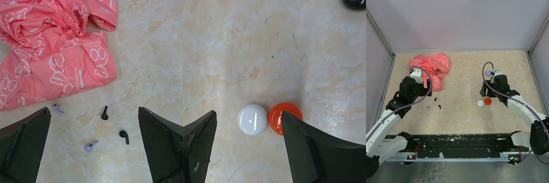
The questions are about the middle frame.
**How far is the white round charging case seen at column 252, row 119 from my fingertips?
(A) 80 mm
(B) 127 mm
(C) 203 mm**
(A)

